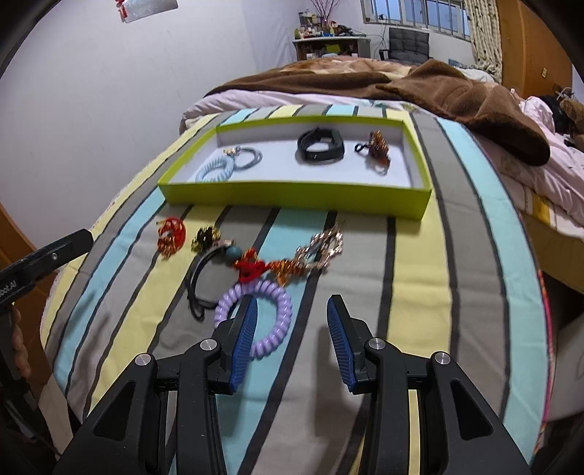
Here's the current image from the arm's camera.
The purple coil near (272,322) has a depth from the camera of 14.0 centimetres.
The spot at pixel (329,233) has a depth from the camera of 17.6 centimetres.
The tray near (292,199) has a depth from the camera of 19.1 centimetres.
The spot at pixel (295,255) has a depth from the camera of 16.2 centimetres.
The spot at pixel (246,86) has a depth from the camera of 61.7 centimetres.
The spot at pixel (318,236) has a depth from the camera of 17.5 centimetres.
